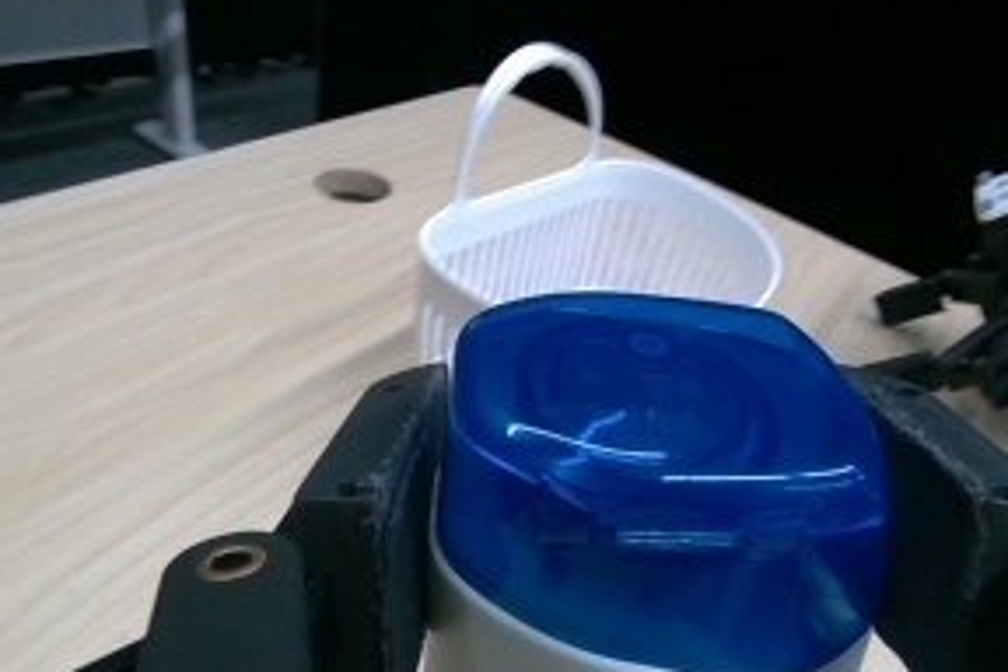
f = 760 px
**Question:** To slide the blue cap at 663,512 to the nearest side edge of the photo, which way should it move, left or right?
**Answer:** right

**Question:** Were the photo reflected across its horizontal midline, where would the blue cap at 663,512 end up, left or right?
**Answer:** right

